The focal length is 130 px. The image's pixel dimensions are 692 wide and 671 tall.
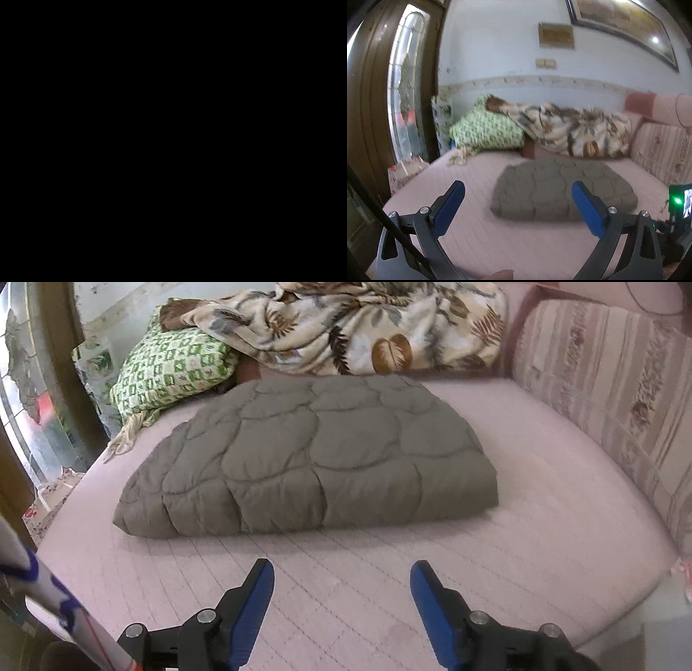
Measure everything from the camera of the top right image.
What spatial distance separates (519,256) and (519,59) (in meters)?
1.261

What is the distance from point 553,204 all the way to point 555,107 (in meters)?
0.769

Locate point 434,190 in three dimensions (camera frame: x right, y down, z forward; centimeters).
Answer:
(-36.9, 20.6, 47.2)

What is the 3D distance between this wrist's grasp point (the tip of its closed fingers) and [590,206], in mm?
75

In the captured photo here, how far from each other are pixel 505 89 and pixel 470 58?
50.0cm

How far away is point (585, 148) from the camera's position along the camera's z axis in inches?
30.85

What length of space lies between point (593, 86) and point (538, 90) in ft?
1.647

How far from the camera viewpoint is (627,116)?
2.609ft

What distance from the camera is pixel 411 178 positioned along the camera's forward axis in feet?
1.726

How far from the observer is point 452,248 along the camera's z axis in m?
0.240

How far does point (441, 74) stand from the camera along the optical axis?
40.86 inches

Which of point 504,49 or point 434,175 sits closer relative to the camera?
point 434,175

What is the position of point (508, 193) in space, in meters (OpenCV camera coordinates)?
(-0.031, 0.154, 0.388)

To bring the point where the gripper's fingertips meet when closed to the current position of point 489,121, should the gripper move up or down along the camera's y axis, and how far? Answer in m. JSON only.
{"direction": "up", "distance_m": 0.180}

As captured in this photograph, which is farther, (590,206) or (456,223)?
(456,223)

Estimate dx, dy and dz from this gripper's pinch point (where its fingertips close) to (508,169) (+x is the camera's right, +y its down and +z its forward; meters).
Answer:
(-0.044, 0.075, 0.438)

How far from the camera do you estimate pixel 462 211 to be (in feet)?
1.266

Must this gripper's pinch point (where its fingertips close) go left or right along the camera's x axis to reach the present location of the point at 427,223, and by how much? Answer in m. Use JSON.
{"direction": "left", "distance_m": 0.053}

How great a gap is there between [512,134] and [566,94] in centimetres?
61.2

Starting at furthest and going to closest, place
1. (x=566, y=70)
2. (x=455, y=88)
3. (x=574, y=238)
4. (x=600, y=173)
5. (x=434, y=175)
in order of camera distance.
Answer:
(x=455, y=88)
(x=566, y=70)
(x=434, y=175)
(x=600, y=173)
(x=574, y=238)

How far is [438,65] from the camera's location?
37.76 inches

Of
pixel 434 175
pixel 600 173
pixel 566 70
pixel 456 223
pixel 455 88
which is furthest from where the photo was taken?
pixel 455 88

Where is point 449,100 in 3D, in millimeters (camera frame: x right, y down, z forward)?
(-614, -390, 1026)

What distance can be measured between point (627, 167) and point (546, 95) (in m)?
0.838

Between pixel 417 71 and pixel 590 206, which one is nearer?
pixel 590 206

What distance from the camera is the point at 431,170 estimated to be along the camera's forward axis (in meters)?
0.641

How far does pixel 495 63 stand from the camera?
1.020m
